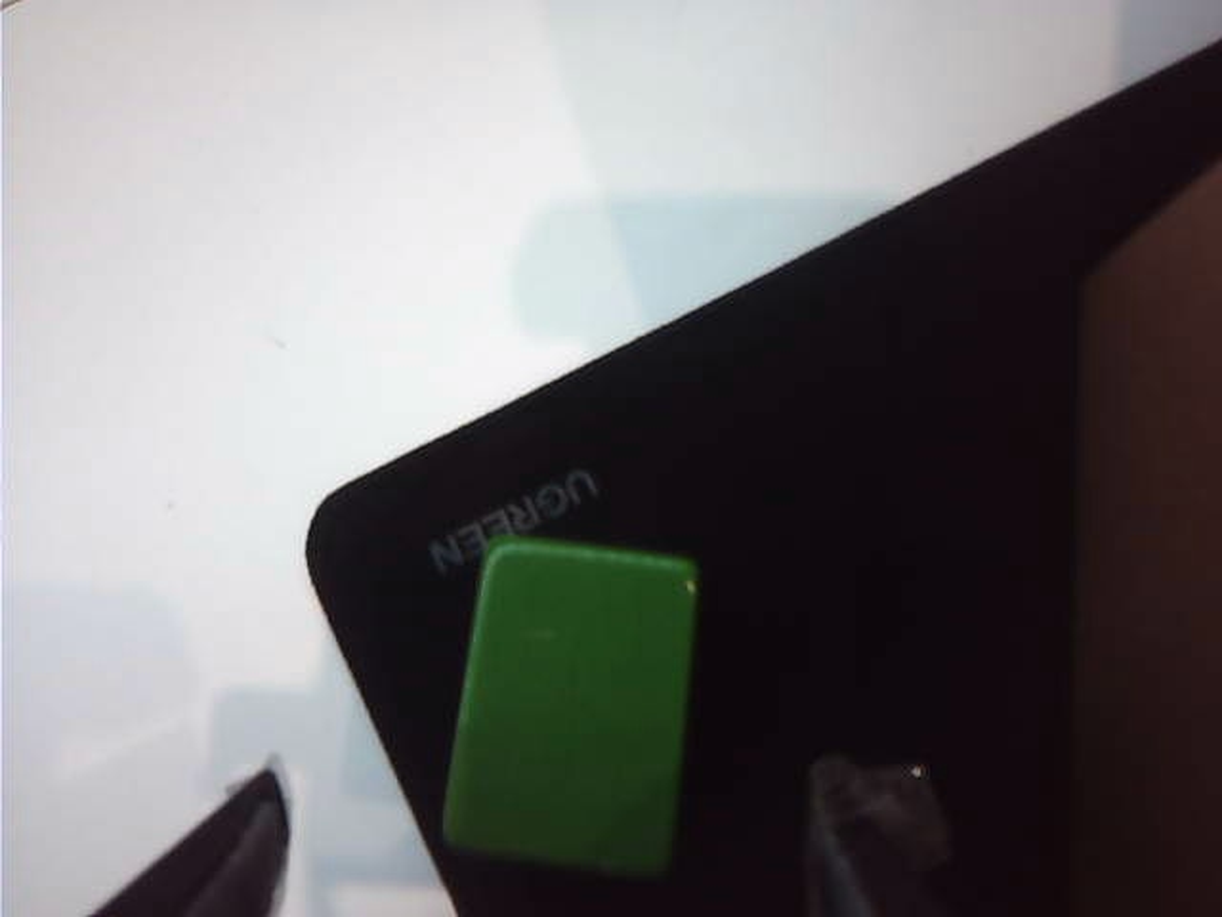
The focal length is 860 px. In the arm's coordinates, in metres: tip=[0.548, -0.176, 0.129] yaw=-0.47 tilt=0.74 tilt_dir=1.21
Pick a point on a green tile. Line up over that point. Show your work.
Green tile: at (566, 763)
Spot straight below the gripper: (580, 774)
Error right in the image ~ -0.002 m
Error up in the image ~ 0.002 m
Image right, in the arm's axes = (cos(yaw), sin(yaw)) = (cos(-0.47), sin(-0.47)) = (0.892, -0.453)
Image up, in the arm's axes = (-sin(yaw), cos(yaw)) = (0.453, 0.892)
Move = error right * image right + error up * image up = -0.002 * (0.892, -0.453) + 0.002 * (0.453, 0.892) = (-0.001, 0.003) m
New position = tip + move = (0.548, -0.176) + (-0.001, 0.003) = (0.547, -0.173) m
Distance to move = sqrt((-0.001)**2 + 0.003**2) = 0.003 m
Already lined up (within 0.02 m)? 0.003 < 0.02, so yes
